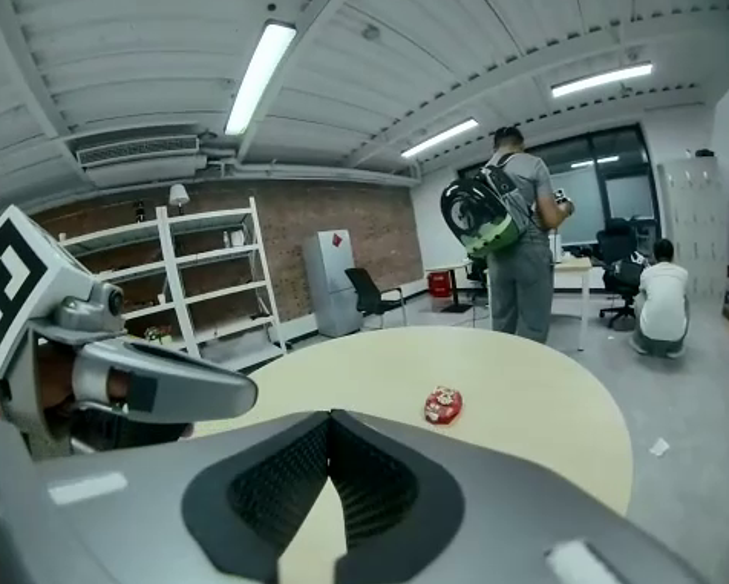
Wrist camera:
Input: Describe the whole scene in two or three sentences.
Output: A gripper reaches over a round, pale table with a small red patterned item on it. Behind the table, a person wearing a backpack stands facing away while another in a white top crouches on the floor. The room has white shelves, a brick wall, a grey cabinet, office chairs and long ceiling lights.
Input: Distance, the surface at (265, 147) to the wrapper @ (440, 405)? Reply in plain English.
Output: That's roughly 12 ft.
Input: Distance of the surface at (294, 241) from the lens? Reply in plain English.
Output: Roughly 11 ft from the viewpoint.
Input: If I'm looking through this camera, how far away is the surface at (126, 190)? Reply in plain English.
Output: It's 6 ft away.
Input: Give me the direct distance from the surface at (357, 192) to the surface at (126, 190). Reply in plain English.
Output: Around 12 ft.
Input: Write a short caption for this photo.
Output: Robot gripper at a round table
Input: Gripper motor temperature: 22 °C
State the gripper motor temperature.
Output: 22 °C
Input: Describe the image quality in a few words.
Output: Slightly soft, with wide-angle distortion
